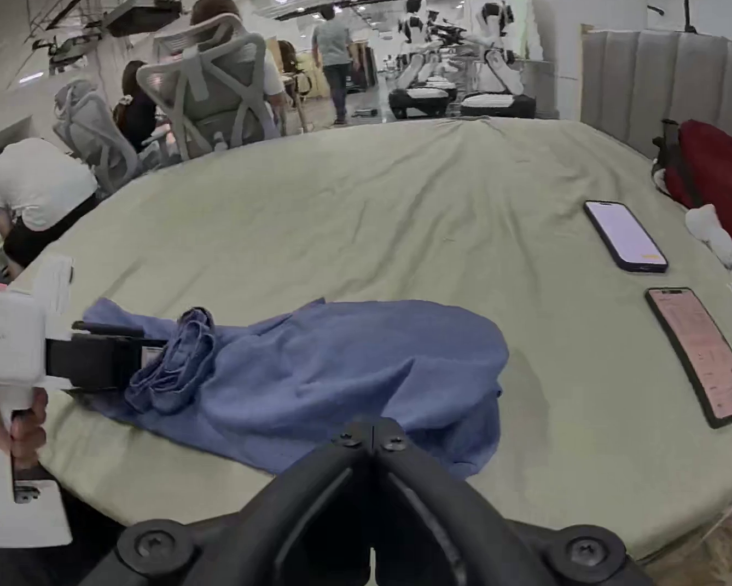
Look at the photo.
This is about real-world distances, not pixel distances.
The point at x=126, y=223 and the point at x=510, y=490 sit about 929 mm from each other.
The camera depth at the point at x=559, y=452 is 161 mm.
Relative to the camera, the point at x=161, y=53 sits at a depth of 738 mm.
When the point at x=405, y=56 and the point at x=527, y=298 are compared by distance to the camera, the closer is the point at x=527, y=298.
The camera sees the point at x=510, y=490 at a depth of 151 mm.
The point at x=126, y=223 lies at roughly 656 mm from the camera.
